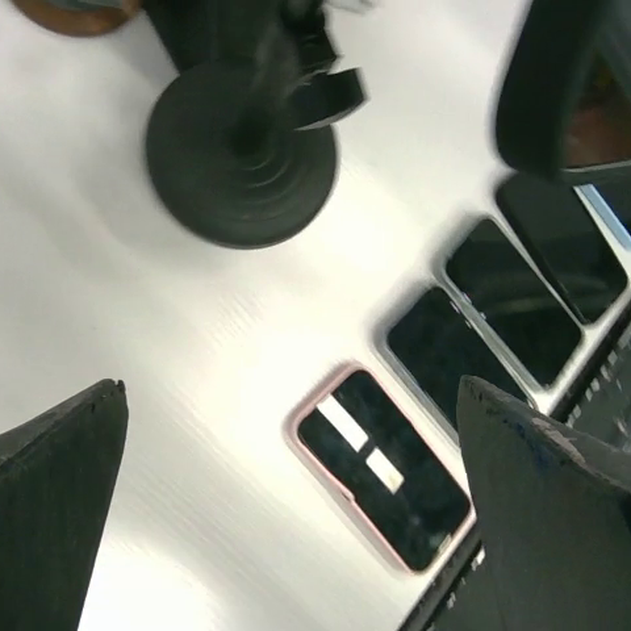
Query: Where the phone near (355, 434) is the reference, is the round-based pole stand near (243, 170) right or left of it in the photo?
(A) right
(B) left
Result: (B)
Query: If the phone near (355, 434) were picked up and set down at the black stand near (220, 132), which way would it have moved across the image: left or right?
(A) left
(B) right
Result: (A)
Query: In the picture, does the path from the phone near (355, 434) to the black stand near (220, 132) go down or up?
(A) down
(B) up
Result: (B)
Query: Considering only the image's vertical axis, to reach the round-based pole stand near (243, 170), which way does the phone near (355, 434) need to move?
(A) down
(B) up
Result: (B)
